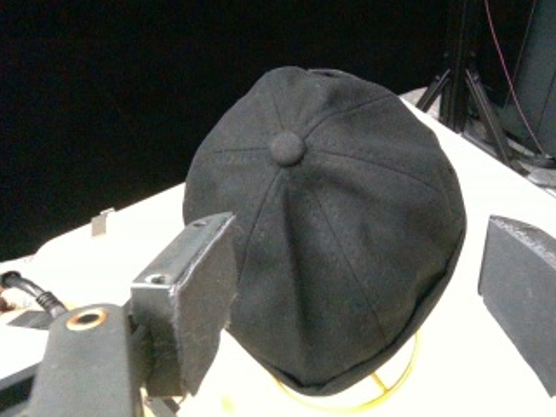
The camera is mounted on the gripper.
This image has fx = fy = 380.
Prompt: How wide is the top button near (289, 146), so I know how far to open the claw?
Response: 1.6 centimetres, roughly.

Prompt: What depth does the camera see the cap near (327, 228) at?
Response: Roughly 17.7 centimetres from the viewpoint.

